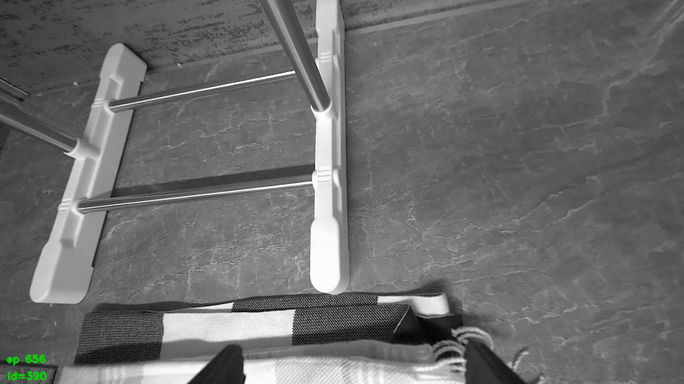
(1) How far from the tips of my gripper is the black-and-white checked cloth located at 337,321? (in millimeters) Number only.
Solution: 198
